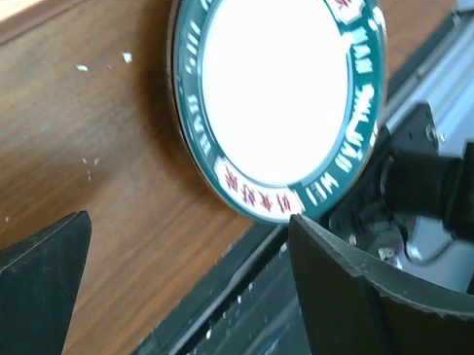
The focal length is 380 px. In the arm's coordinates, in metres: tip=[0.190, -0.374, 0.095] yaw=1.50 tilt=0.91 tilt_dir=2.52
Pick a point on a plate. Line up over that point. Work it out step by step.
Plate: at (275, 79)
Spot straight below the gripper: (107, 188)
Error right in the image ≈ 0.113 m
Error up in the image ≈ 0.067 m
Image right, in the arm's axes = (cos(yaw), sin(yaw)) = (cos(1.50), sin(1.50)) = (0.071, 0.997)
Image up, in the arm's axes = (-sin(yaw), cos(yaw)) = (-0.997, 0.071)
Move = error right × image right + error up × image up = 0.113 × (0.071, 0.997) + 0.067 × (-0.997, 0.071) = (-0.059, 0.117) m
Target = tip + move = (0.190, -0.374) + (-0.059, 0.117) = (0.131, -0.257) m
Length of the move = √((-0.059)² + 0.117²) = 0.131 m
Lined up before the move (within 0.02 m)? 0.131 ≥ 0.02, so no
